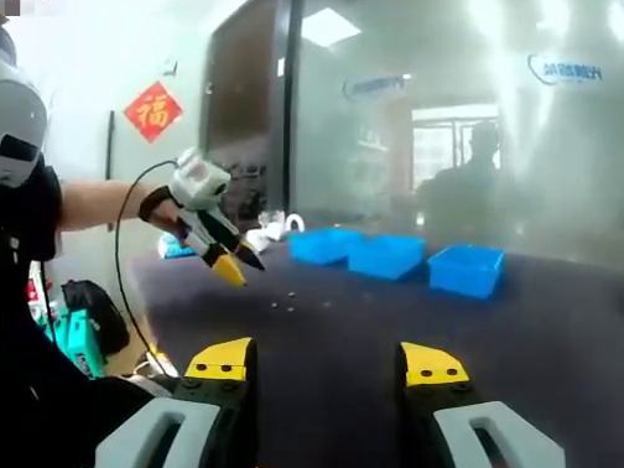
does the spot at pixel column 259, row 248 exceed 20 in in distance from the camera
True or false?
true
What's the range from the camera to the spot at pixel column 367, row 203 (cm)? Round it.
87 cm
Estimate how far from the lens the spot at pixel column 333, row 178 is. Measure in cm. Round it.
95 cm
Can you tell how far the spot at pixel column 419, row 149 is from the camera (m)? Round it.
0.70 m
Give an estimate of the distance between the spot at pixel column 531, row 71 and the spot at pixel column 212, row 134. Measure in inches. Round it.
74 in
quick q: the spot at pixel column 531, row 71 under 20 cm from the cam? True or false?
false
